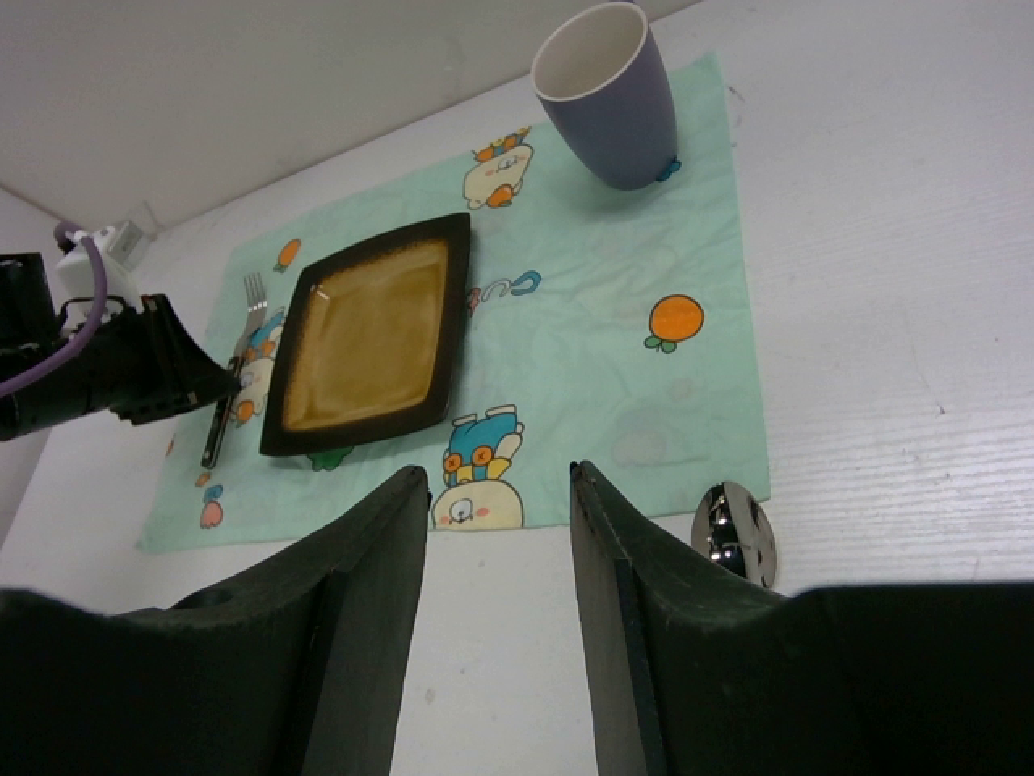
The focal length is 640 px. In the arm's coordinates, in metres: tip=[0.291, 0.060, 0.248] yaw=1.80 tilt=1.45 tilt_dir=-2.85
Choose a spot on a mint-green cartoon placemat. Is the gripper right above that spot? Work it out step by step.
Mint-green cartoon placemat: pixel (608, 346)
Going straight down, the gripper lands at: (733, 641)
Gap right in the picture: about -0.044 m
Gap up in the picture: about 0.189 m
Picture right, in the arm's axes = (cos(yaw), sin(yaw)) = (cos(1.80), sin(1.80)) = (-0.227, 0.974)
Picture up, in the arm's axes = (-sin(yaw), cos(yaw)) = (-0.974, -0.227)
Move = gap right * picture right + gap up * picture up = -0.044 * (-0.227, 0.974) + 0.189 * (-0.974, -0.227) = (-0.174, -0.086) m
Goal = tip + move = (0.291, 0.060) + (-0.174, -0.086) = (0.117, -0.026) m
Distance to move = sqrt((-0.174)^2 + (-0.086)^2) = 0.194 m
Lined up (within 0.02 m)? 0.194 >= 0.02, so no
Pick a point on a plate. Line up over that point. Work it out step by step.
Plate: pixel (372, 335)
Going straight down, the gripper lands at: (733, 641)
Gap right in the picture: about -0.247 m
Gap up in the picture: about 0.269 m
Picture right, in the arm's axes = (cos(yaw), sin(yaw)) = (cos(1.80), sin(1.80)) = (-0.227, 0.974)
Picture up, in the arm's axes = (-sin(yaw), cos(yaw)) = (-0.974, -0.227)
Move = gap right * picture right + gap up * picture up = -0.247 * (-0.227, 0.974) + 0.269 * (-0.974, -0.227) = (-0.206, -0.302) m
Goal = tip + move = (0.291, 0.060) + (-0.206, -0.302) = (0.085, -0.242) m
Distance to move = sqrt((-0.206)^2 + (-0.302)^2) = 0.366 m
Lined up before moving (within 0.02 m)? 0.366 >= 0.02, so no
